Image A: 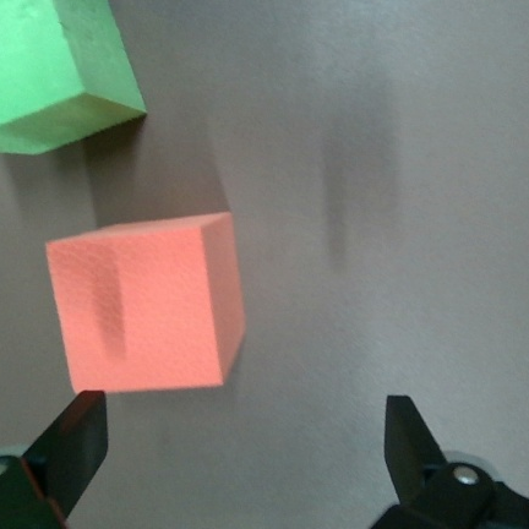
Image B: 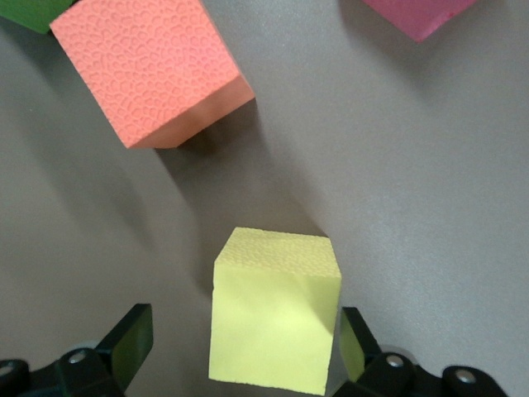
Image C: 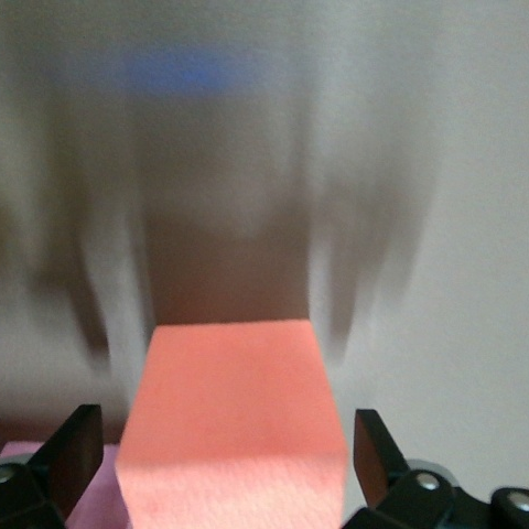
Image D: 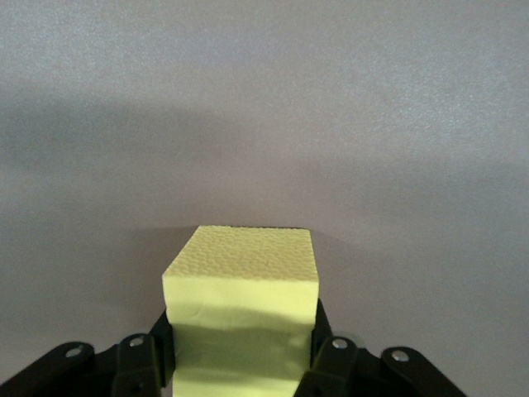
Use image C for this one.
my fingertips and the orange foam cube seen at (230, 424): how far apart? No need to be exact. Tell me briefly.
The orange foam cube seen at (230, 424) is located 53 millimetres from the end effector's fingertips.
